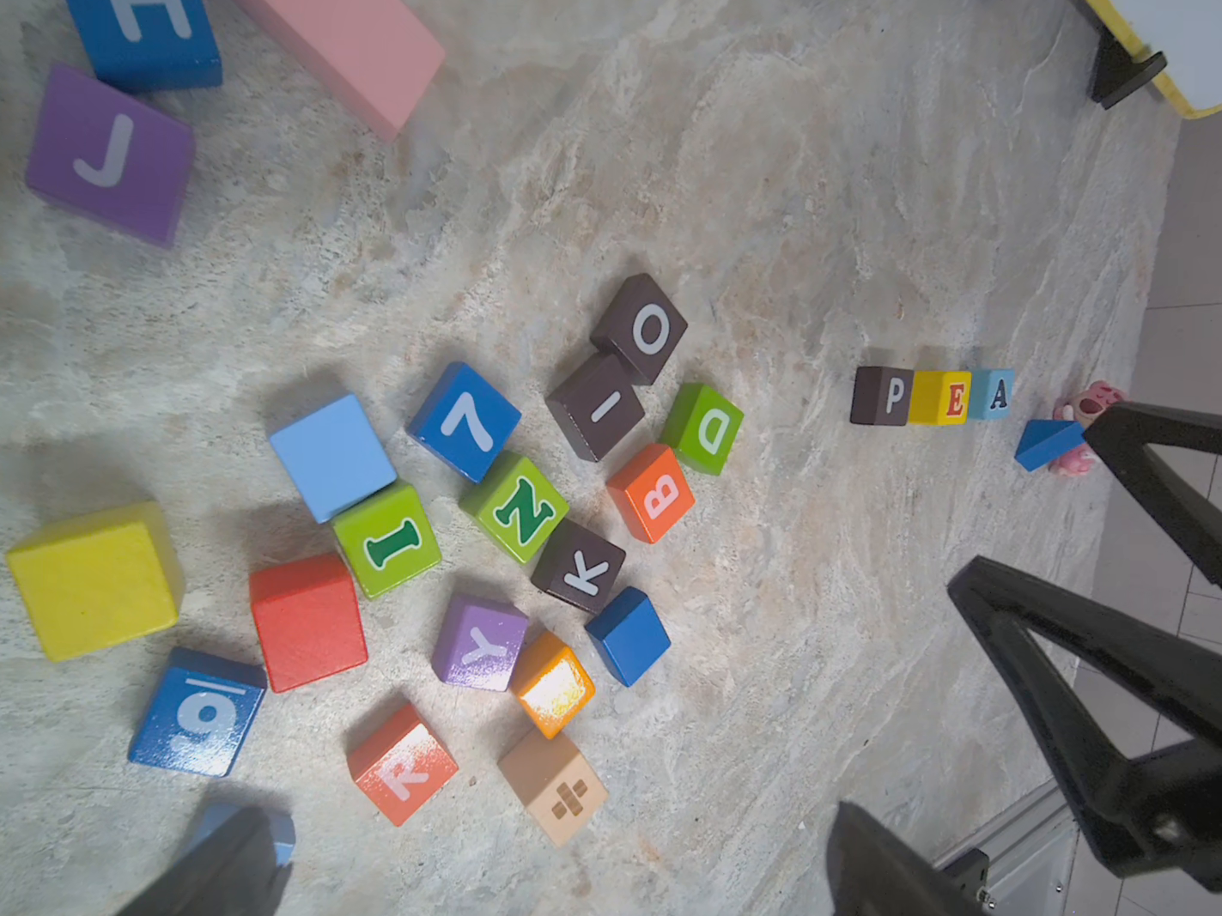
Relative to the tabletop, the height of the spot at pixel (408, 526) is 1.9 cm.
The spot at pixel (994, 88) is 0.0 cm above the tabletop.
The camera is 20.5 cm above the tabletop.
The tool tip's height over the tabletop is 13.3 cm.
